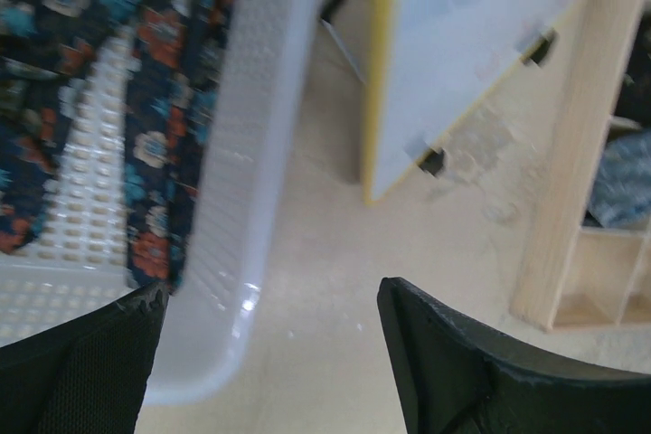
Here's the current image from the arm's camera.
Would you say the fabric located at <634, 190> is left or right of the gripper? Right.
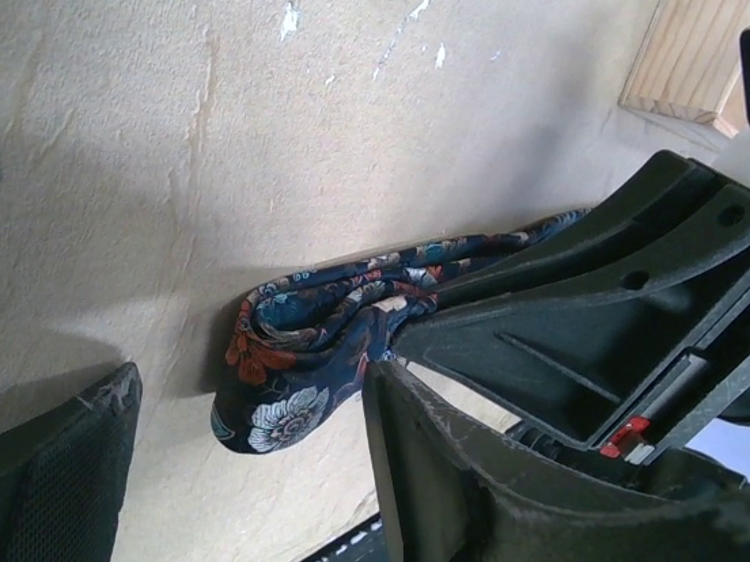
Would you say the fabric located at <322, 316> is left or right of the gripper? Right.
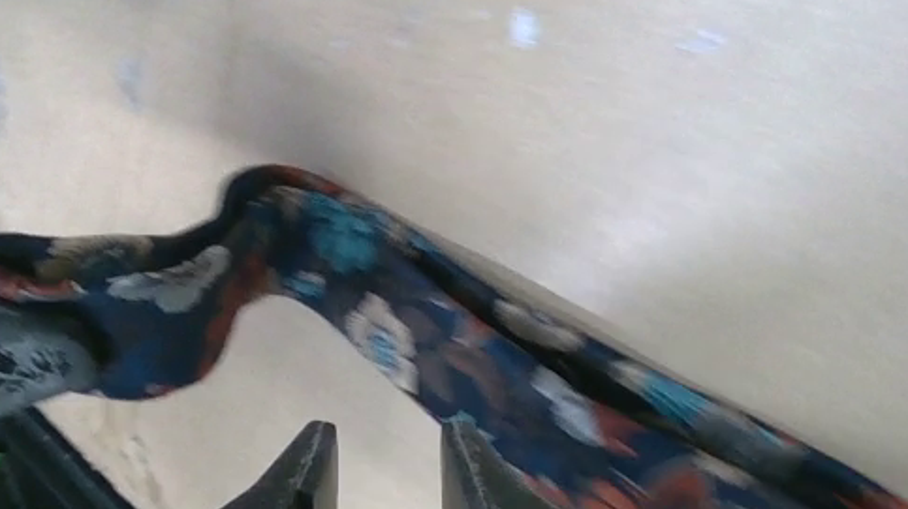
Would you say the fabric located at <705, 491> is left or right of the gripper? Right.
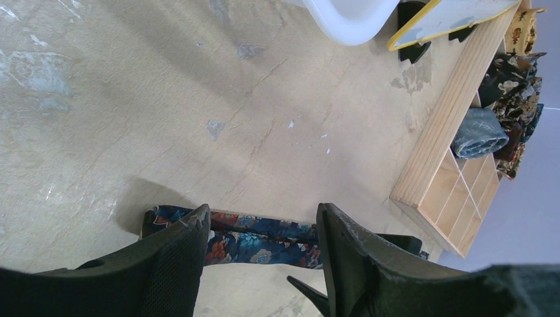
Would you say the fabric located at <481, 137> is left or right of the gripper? Right.
